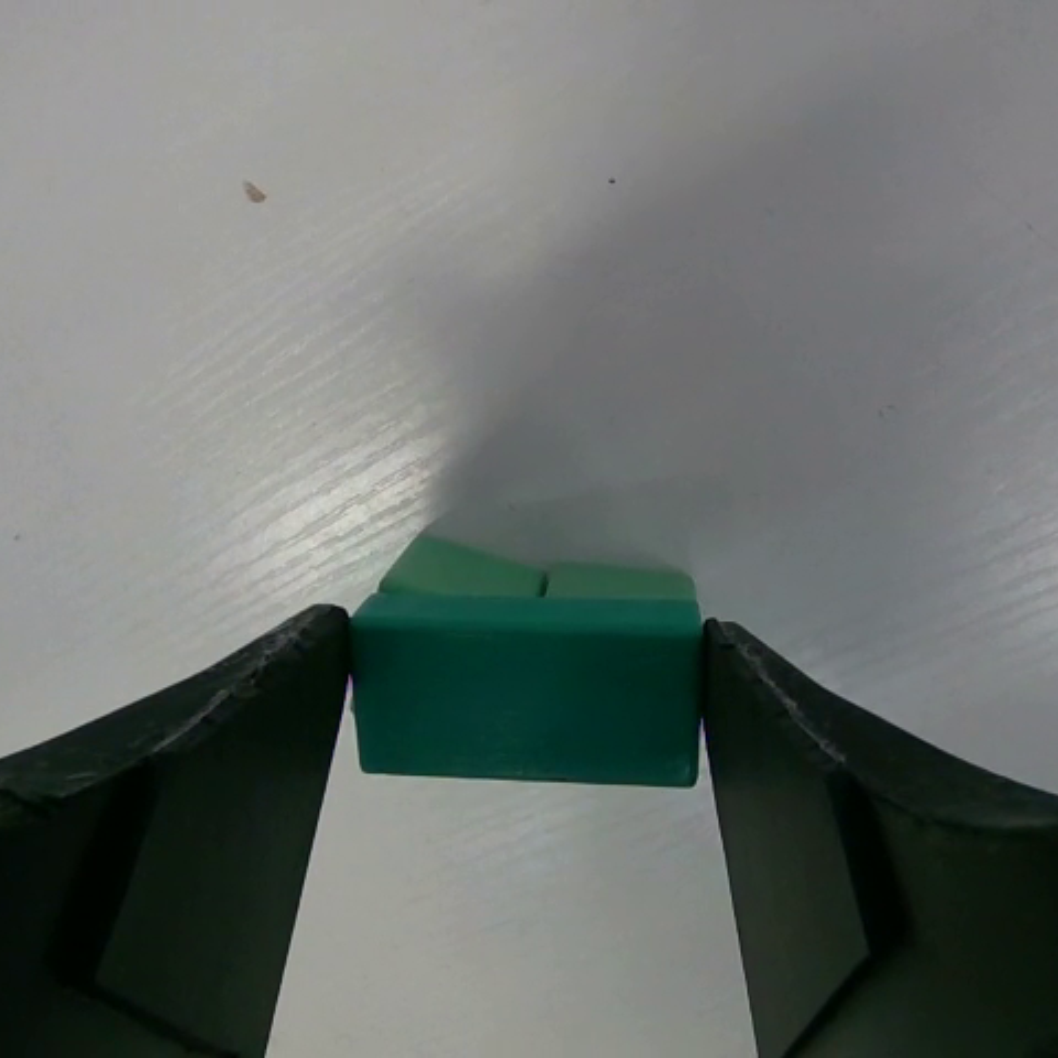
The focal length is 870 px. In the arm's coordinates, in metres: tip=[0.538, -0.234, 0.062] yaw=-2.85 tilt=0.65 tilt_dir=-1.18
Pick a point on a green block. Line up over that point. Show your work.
Green block: pixel (527, 702)
Going straight down, the gripper lands at: (520, 633)
Offset right in the picture ≈ 0.002 m
Offset up in the picture ≈ -0.009 m
Picture right, in the arm's axes = (cos(yaw), sin(yaw)) = (cos(-2.85), sin(-2.85)) = (-0.958, -0.287)
Picture up, in the arm's axes = (-sin(yaw), cos(yaw)) = (0.287, -0.958)
Move = offset right × picture right + offset up × picture up = 0.002 × (-0.958, -0.287) + (-0.009) × (0.287, -0.958) = (-0.004, 0.008) m
Goal = tip + move = (0.538, -0.234) + (-0.004, 0.008) = (0.534, -0.226) m
Length of the move = √((-0.004)² + 0.008²) = 0.009 m
Already lined up (within 0.02 m)? 0.009 < 0.02, so yes
